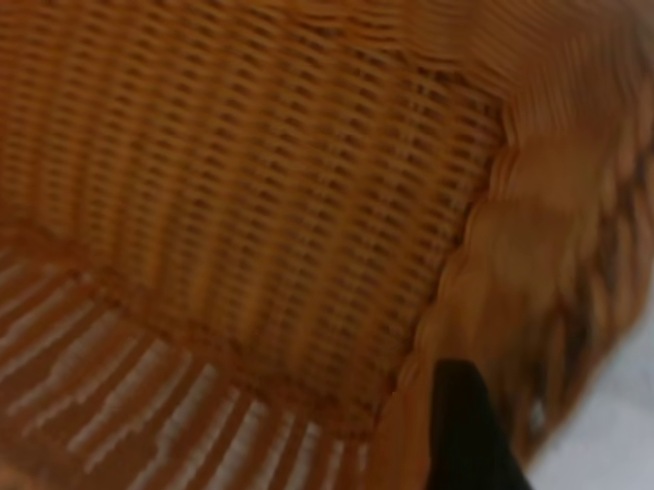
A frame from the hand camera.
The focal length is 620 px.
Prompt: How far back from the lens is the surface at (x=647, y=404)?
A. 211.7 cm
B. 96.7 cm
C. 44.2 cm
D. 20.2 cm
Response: D

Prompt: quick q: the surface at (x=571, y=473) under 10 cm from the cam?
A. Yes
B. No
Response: B

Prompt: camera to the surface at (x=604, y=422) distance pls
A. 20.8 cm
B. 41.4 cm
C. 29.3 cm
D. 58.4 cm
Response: A

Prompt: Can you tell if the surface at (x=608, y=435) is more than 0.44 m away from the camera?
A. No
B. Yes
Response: A

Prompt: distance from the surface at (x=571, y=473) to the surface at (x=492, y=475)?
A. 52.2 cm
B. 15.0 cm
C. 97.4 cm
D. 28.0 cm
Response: B

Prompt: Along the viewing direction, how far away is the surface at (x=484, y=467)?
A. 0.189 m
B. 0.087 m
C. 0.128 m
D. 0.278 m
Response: B

